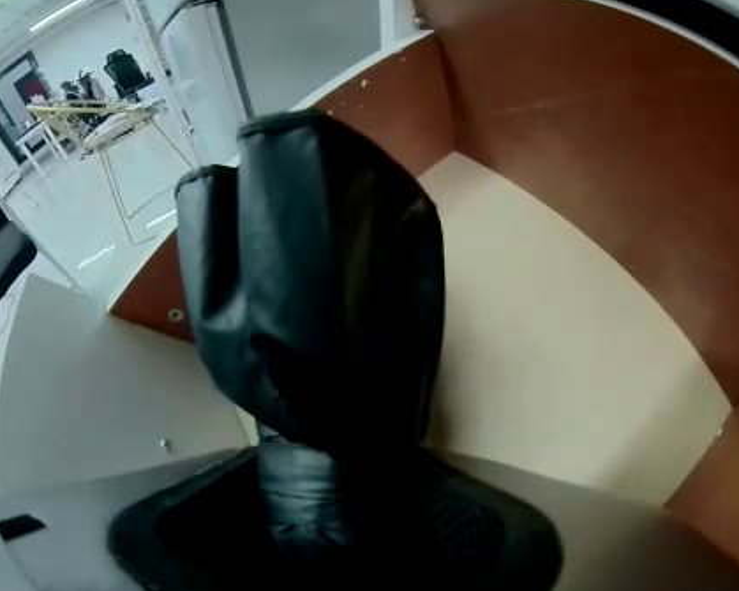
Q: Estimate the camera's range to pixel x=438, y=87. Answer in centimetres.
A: 15.3 cm
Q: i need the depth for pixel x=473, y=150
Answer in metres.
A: 0.188 m
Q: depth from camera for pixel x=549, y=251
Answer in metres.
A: 0.155 m
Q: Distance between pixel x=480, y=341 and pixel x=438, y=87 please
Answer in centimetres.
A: 16.3 cm
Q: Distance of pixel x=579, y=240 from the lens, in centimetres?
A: 15.2 cm
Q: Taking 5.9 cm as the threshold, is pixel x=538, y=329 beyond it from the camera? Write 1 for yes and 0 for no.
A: 1
